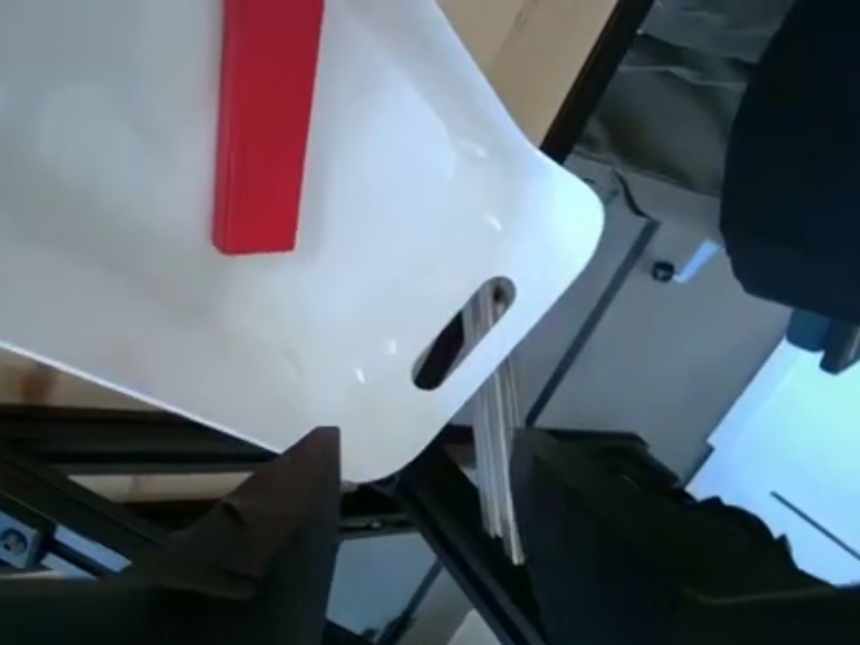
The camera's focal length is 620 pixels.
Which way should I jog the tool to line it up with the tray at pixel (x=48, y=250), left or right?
left
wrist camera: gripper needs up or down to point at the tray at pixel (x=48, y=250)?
up
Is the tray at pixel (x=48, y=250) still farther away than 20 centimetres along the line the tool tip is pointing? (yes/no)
no
